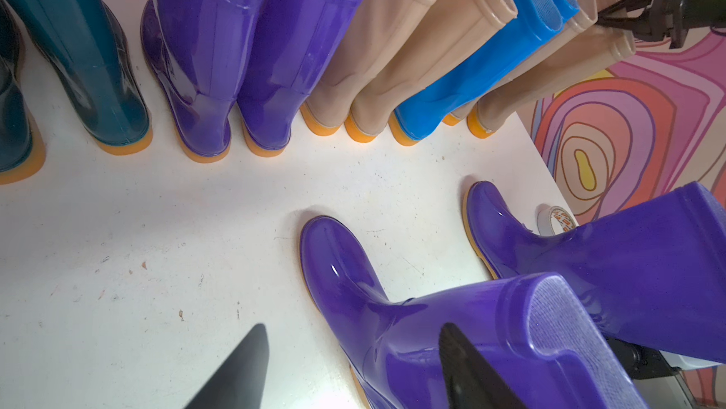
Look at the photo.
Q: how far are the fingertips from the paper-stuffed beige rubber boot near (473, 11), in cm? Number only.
30.1

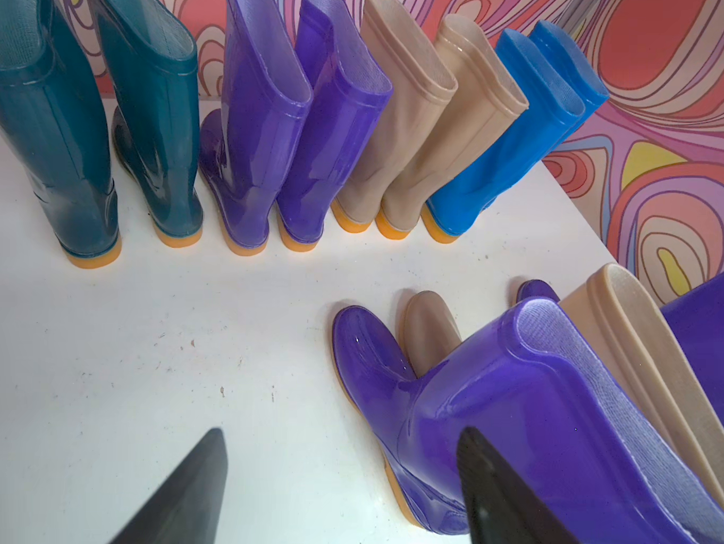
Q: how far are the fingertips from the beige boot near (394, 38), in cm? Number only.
37.6

